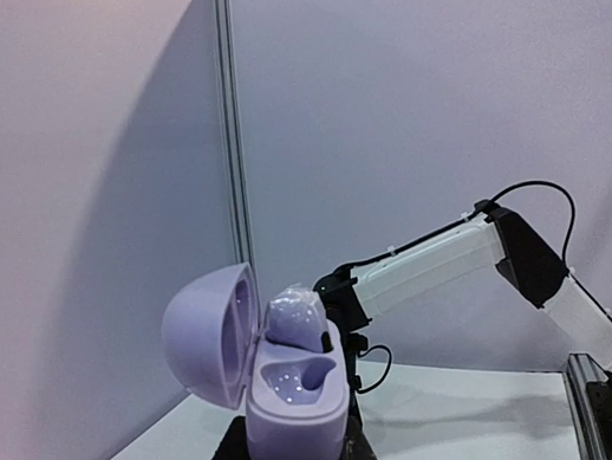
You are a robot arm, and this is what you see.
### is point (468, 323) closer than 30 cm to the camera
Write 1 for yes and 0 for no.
0

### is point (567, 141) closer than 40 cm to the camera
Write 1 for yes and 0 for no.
0

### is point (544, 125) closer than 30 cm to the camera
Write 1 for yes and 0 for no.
0

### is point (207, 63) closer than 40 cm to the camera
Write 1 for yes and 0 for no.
0

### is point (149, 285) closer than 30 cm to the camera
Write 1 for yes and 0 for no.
0

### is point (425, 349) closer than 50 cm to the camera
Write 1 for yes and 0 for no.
0

